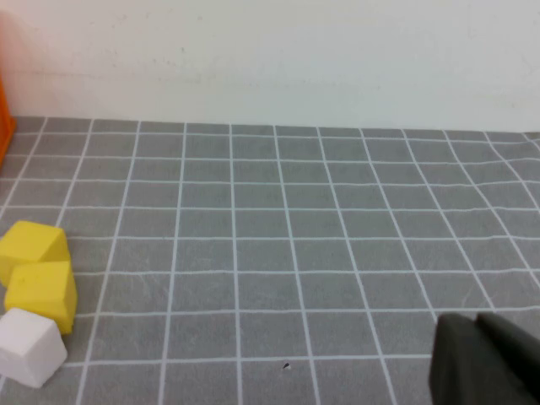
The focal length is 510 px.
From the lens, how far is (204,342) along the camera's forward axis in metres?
0.358

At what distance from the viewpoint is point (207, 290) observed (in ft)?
1.294

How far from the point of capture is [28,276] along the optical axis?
0.343 m

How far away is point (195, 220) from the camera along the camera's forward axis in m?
0.456

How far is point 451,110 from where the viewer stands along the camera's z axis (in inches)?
23.98

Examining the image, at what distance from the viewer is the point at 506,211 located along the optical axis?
519 millimetres

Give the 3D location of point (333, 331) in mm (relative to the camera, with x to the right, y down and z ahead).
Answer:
(48, 87, 379)

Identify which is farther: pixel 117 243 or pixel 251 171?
pixel 251 171

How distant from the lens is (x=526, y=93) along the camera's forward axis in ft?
1.983

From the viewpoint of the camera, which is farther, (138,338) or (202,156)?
(202,156)

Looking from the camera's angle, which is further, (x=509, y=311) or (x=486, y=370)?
(x=509, y=311)

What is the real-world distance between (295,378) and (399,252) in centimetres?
16.5

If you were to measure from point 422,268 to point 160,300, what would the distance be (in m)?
0.222

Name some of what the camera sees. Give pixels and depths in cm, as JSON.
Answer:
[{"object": "white cube", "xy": [29, 347], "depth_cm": 30.0}]

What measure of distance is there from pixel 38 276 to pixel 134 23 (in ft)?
0.936

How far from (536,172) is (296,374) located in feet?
1.294

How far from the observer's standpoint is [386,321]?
0.394 meters

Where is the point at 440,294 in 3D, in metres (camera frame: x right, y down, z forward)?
(0.140, 0.067, 0.421)
